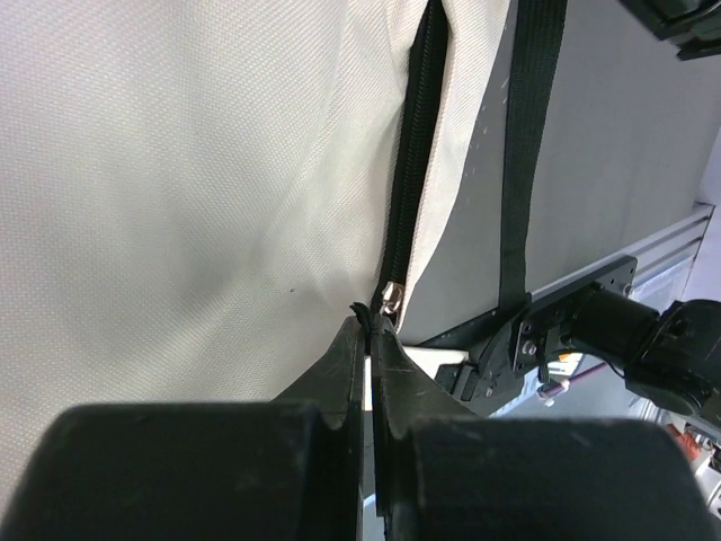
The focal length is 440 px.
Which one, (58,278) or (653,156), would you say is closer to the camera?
(58,278)

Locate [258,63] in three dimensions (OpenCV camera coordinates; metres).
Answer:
(-0.041, -0.078, 0.165)

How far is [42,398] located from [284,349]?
10.6 centimetres

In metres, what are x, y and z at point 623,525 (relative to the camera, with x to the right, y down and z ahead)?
(0.017, 0.017, 0.029)

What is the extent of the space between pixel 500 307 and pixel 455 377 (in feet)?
0.220

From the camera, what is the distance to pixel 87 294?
0.169 metres

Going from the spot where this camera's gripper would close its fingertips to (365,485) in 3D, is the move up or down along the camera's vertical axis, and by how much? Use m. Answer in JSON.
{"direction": "down", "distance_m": 0.029}

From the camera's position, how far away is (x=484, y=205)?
0.972ft

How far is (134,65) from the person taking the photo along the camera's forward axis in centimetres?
14.7

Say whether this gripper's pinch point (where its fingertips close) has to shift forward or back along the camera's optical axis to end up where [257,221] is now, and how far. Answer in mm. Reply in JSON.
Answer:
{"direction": "forward", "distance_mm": 47}

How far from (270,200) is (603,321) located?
0.329 metres

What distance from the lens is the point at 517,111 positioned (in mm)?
278

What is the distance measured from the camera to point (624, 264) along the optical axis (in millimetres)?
454

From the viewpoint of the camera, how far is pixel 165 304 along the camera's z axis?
189mm

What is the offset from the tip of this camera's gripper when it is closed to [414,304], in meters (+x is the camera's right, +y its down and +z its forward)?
(0.031, 0.003, 0.143)

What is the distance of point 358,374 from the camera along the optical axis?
9.7 cm

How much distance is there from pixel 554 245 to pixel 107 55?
33.8 cm

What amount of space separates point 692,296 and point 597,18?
20.01 inches

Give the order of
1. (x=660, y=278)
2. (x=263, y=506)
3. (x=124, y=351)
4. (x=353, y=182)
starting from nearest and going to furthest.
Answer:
(x=263, y=506), (x=124, y=351), (x=353, y=182), (x=660, y=278)

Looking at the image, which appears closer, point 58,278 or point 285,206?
point 58,278

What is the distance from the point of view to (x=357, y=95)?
7.55 inches

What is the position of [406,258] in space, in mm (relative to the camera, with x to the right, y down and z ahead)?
(22, -7, 239)

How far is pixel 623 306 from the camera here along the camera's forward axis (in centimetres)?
38.9

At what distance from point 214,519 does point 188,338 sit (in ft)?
0.613

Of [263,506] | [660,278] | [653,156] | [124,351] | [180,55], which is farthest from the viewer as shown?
[660,278]

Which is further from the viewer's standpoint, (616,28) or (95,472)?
(616,28)

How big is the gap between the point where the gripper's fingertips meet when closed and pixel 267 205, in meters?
0.080
